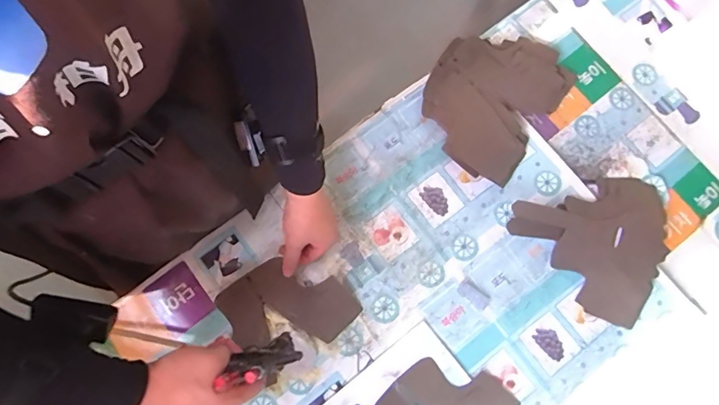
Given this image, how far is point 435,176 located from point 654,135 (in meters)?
0.372

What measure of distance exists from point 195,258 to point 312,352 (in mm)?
214

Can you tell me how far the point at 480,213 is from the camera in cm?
68.6

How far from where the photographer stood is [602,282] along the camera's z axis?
657 mm

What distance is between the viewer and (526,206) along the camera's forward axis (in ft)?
2.100

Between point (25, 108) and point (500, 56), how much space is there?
65.6 centimetres

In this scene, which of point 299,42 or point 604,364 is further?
point 604,364

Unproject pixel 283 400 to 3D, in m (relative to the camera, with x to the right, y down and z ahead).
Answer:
(-0.105, 0.271, 0.625)

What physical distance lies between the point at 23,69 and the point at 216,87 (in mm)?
223

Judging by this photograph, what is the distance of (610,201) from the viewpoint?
2.192ft

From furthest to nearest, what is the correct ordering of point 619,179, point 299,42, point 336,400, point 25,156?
point 619,179, point 336,400, point 299,42, point 25,156

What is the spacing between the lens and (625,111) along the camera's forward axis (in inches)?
29.22

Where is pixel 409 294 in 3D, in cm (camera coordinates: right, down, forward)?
(7.3, 13.3, 65.9)

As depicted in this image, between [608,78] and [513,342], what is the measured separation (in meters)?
0.458

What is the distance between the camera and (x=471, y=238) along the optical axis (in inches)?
26.73

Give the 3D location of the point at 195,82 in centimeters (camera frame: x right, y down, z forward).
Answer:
(-14.3, -10.5, 39.7)

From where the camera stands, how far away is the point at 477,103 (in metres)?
0.692

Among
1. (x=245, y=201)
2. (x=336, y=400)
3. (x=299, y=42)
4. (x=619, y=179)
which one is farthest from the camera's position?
(x=619, y=179)

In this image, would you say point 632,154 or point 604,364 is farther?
point 632,154

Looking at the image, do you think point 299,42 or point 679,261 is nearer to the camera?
point 299,42

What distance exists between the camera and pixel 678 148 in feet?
2.411

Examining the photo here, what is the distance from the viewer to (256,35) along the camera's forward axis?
44.0 centimetres

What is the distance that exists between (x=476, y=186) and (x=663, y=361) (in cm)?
36.3
